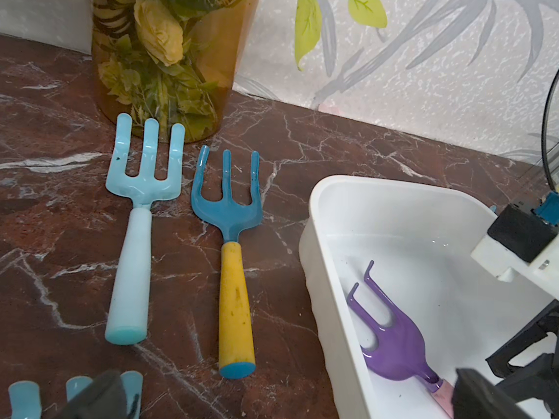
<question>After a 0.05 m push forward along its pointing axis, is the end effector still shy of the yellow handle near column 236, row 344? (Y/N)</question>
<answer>Y.</answer>
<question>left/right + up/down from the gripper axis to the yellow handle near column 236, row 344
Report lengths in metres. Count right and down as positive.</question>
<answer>(-0.037, 0.101)</answer>
